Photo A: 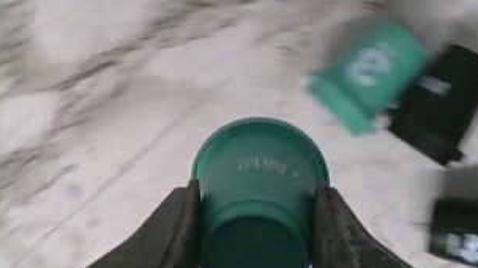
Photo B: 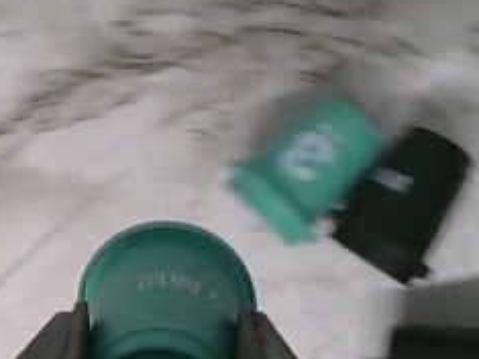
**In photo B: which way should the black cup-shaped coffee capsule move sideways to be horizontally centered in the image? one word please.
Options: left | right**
left

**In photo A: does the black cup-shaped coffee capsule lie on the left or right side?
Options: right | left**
right

